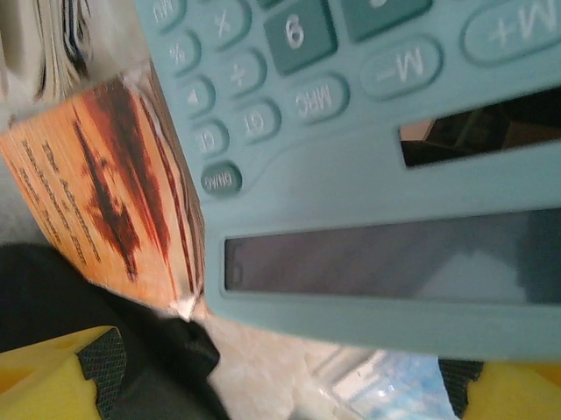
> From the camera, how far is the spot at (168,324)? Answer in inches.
~9.6 in
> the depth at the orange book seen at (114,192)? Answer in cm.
~16.6 cm
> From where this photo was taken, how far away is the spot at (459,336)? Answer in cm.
~7.0 cm
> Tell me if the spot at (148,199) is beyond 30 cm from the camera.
no
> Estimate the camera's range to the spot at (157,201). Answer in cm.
~14.8 cm
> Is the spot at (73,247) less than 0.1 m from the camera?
no
